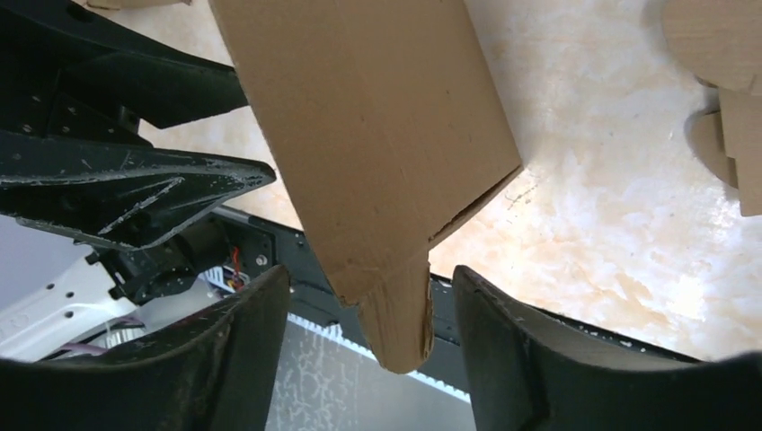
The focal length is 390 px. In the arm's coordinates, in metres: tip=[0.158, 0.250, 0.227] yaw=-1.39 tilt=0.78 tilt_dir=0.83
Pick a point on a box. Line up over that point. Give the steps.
Box: at (363, 72)
Where the gripper would land: (370, 271)
Gap right in the picture ≈ -0.019 m
Gap up in the picture ≈ 0.075 m
Picture right, in the arm's axes = (cos(yaw), sin(yaw)) = (cos(-1.39), sin(-1.39)) = (0.180, -0.984)
Picture up, in the arm's axes = (-sin(yaw), cos(yaw)) = (0.984, 0.180)
Move = gap right × picture right + gap up × picture up = -0.019 × (0.180, -0.984) + 0.075 × (0.984, 0.180) = (0.070, 0.032) m
New position = tip + move = (0.158, 0.250) + (0.070, 0.032) = (0.228, 0.282) m
Distance to move = √(0.070² + 0.032²) = 0.077 m
Lined up before moving (within 0.02 m)? 0.077 ≥ 0.02, so no
